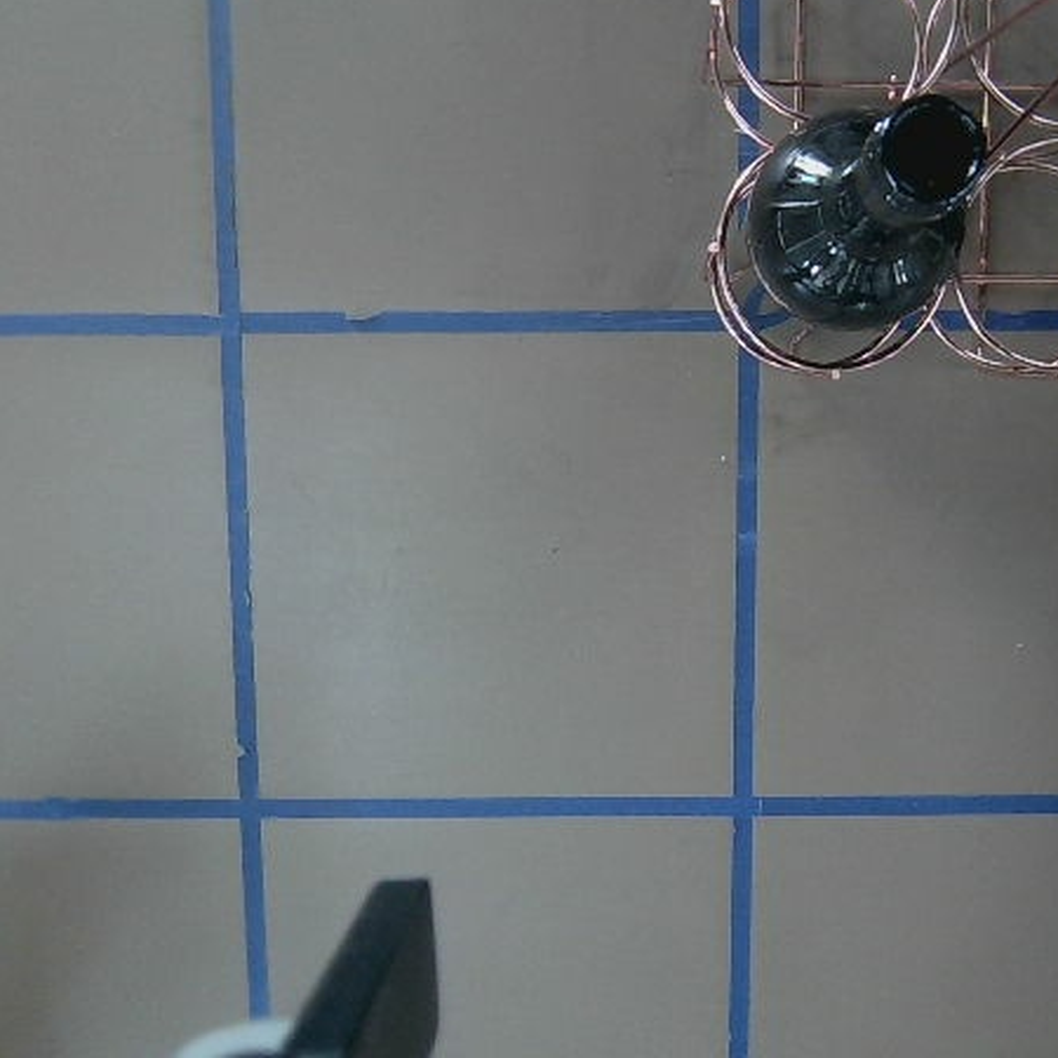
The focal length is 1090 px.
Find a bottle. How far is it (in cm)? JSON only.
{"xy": [864, 193], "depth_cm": 28.7}
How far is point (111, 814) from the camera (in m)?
0.540
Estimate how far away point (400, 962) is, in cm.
12.6
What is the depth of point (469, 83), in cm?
50.0
